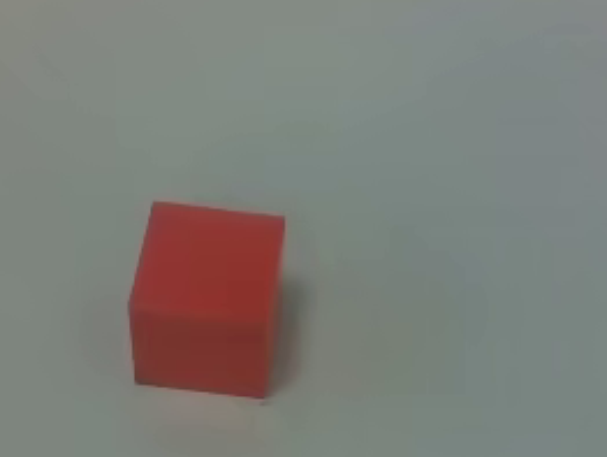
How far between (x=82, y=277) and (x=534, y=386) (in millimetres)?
145

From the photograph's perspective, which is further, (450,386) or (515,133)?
(515,133)

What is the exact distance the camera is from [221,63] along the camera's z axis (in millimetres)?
516

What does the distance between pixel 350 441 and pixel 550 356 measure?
71 millimetres

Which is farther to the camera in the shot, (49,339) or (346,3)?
(346,3)

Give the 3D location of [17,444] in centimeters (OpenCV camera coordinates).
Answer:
(-8.2, 6.2, 40.1)

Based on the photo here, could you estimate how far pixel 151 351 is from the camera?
0.40 m

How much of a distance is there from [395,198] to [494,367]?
0.248ft

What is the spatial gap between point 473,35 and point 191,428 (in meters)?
0.20

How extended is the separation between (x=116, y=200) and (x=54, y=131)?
0.130 feet

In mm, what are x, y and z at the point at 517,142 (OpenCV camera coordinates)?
(74, -29, 496)

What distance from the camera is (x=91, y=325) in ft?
1.42

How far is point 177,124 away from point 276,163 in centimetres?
3.9

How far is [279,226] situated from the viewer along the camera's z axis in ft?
1.31

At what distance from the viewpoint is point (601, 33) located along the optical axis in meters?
0.54

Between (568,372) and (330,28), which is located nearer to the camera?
(568,372)

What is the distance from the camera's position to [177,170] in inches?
18.86

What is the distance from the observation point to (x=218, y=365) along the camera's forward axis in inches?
15.77

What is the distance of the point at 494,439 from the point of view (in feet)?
1.35

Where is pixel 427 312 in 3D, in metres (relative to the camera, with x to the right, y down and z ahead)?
(0.039, 0.026, 0.442)

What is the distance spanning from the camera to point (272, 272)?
38.9 centimetres
